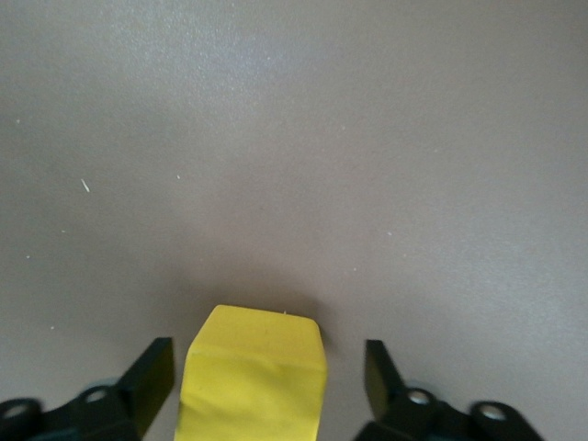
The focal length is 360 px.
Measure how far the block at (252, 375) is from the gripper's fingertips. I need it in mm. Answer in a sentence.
The block at (252, 375) sits 47 millimetres from the gripper's fingertips.
